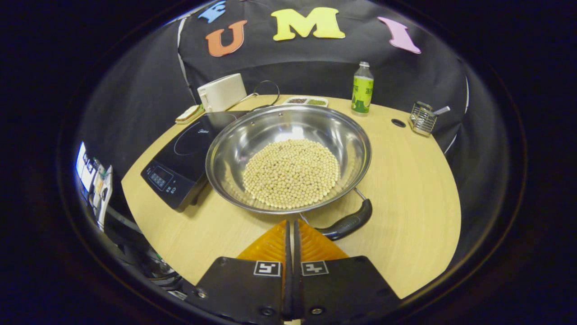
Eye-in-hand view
In this photo, does the surface at <330, 241> lie less than 20 centimeters from the point the shot was taken from? -> Yes
Please tell me the depth of the surface at <212, 238> as seen from the camera. No need to be exact. -> 18 centimeters
Find the distance between the surface at <319, 200> and the surface at <274, 199>. No need to be exact. -> 7 centimeters
The surface at <365, 142> to the surface at <330, 241>, how far? No need to be exact. -> 17 centimeters
